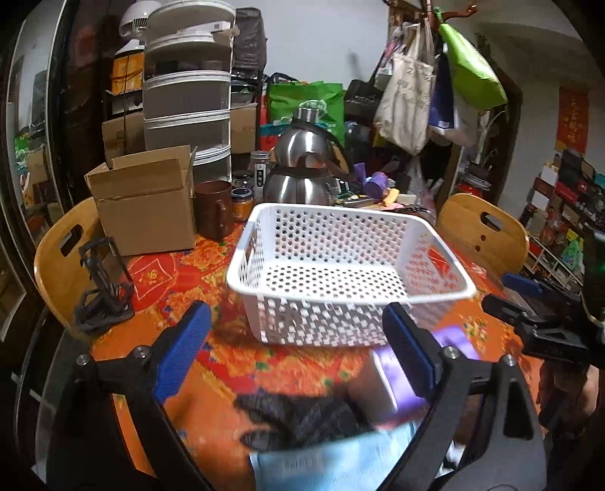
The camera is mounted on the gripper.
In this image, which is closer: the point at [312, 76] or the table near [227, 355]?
It's the table near [227, 355].

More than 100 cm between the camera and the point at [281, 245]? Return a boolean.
False

